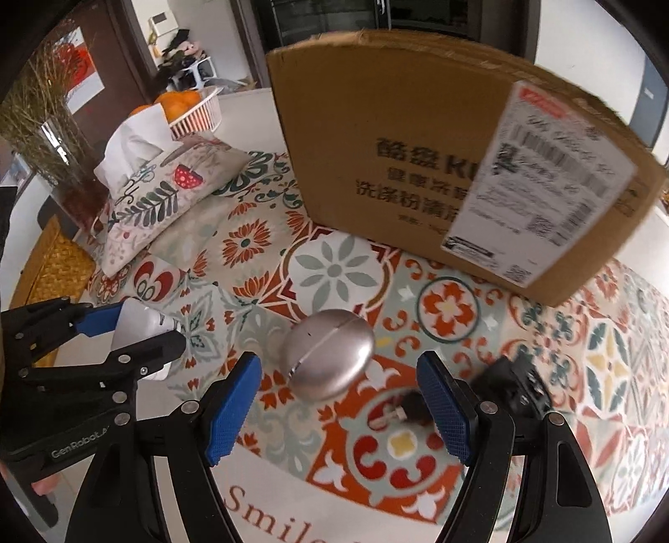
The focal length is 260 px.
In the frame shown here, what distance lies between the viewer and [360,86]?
0.10m

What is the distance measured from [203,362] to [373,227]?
6.75 inches

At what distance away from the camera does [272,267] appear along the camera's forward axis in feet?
0.69

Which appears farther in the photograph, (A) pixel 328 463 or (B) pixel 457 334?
(B) pixel 457 334

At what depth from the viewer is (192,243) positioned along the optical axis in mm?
245

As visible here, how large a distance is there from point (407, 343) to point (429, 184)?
0.10 meters

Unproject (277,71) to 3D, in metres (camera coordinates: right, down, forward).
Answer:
(-0.034, -0.121, 0.103)

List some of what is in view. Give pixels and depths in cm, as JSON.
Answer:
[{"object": "cardboard box", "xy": [418, 167], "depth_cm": 12.6}, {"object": "silver egg-shaped case", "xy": [328, 359], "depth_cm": 14.5}]

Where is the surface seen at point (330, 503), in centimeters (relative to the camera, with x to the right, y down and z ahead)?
(-0.5, 14.0, 12.4)

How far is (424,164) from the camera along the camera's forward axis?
4.83 inches

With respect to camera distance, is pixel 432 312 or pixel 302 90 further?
pixel 432 312

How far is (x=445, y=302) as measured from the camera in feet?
0.59

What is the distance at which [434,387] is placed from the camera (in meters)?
0.09

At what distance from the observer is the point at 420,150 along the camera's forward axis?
0.381 ft

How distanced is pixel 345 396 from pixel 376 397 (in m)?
0.02

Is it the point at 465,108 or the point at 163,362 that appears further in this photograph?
the point at 163,362

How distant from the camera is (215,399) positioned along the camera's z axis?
7.9cm

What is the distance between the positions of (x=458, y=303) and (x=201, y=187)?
29.0cm
